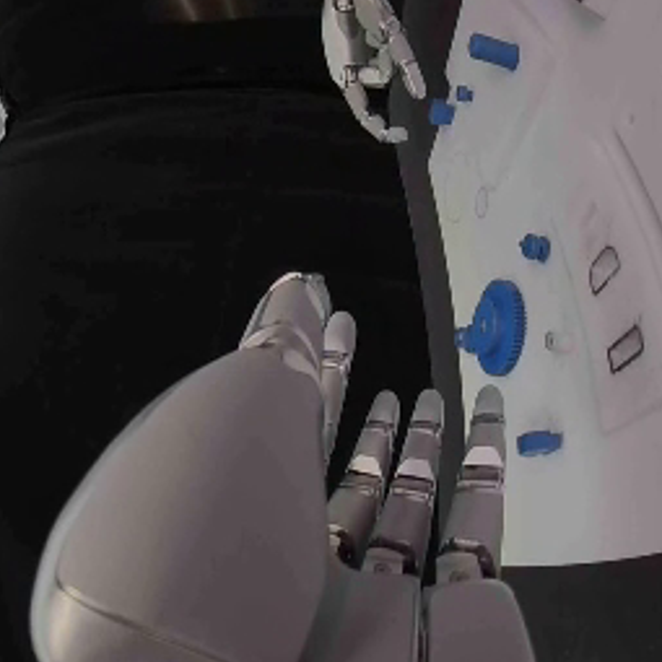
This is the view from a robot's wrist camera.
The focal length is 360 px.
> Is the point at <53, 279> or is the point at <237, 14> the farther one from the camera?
The point at <237, 14>.
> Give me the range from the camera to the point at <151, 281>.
~0.687 m.
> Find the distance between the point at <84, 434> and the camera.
~0.517 m.
